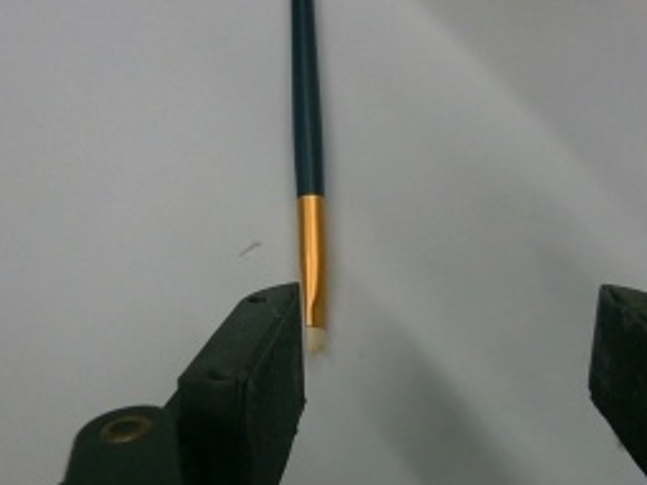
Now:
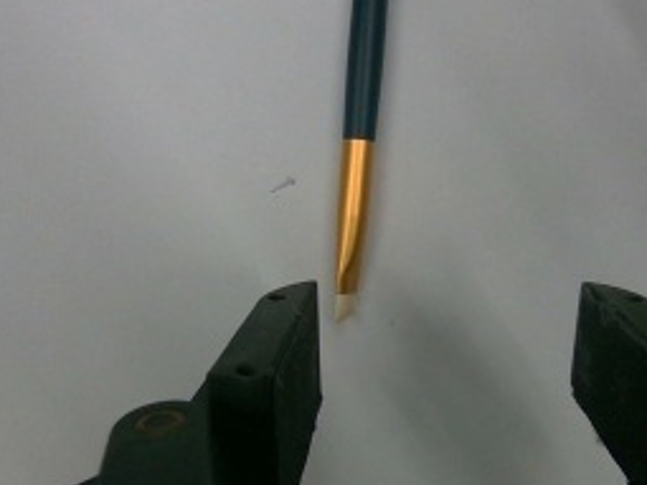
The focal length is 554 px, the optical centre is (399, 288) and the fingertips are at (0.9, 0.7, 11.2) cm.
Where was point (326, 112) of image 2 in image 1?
[282, 183]
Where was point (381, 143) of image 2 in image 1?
[331, 199]
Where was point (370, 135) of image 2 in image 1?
[319, 191]
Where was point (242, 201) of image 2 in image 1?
[213, 266]
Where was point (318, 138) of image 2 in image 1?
[278, 206]
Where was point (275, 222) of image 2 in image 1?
[244, 279]
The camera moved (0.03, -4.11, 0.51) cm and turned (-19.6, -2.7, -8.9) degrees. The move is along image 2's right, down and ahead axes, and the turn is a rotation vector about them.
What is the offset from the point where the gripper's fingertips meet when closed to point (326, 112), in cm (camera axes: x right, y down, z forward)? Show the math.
Same point in image 1: (282, 183)
Lens distortion: small
With the camera's turn undone = (282, 183) rotated by (19.6, 2.7, 8.9) degrees = (331, -52)
Shift in y = -52 - 112 = -164 px
Pixels from centre = -52 - 288 = -340 px
Depth = (focal length * move down - pixels from centre * move ahead) / shift = (554 * (-4.11) - (-340) * 0.51) / (-164) = (-2276.94 - (-173.4)) / (-164) = -2103.54 / (-164) = 12.8 cm
Right of the camera = (x - centre x) * depth / focal length = (326 - 399) * 12.8 / 554 = -1.7 cm
Down from the camera = (y - centre y) * depth / focal length = (112 - 288) * 12.8 / 554 = -4.1 cm
Offset = (right, down, depth) - fingertips = (-1.7, -4.1, 12.8) - (0.9, 0.7, 11.2) = (-2.6, -4.8, 1.6) cm
Between the fingers? no
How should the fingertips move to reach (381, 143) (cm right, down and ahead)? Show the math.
Same point in image 1: (331, 199)
Lens distortion: small
With the camera's turn undone = (331, 199) rotated by (19.6, 2.7, 8.9) degrees = (383, -23)
Shift in y = -23 - 143 = -166 px
Pixels from centre = -23 - 288 = -311 px
Depth = (focal length * move down - pixels from centre * move ahead) / shift = (554 * (-4.11) - (-311) * 0.51) / (-166) = (-2276.94 - (-158.61)) / (-166) = -2118.33 / (-166) = 12.8 cm
Right of the camera = (x - centre x) * depth / focal length = (381 - 399) * 12.8 / 554 = -0.4 cm
Down from the camera = (y - centre y) * depth / focal length = (143 - 288) * 12.8 / 554 = -3.4 cm
Offset = (right, down, depth) - fingertips = (-0.4, -3.4, 12.8) - (0.9, 0.7, 11.2) = (-1.3, -4.1, 1.6) cm
Between the fingers? no
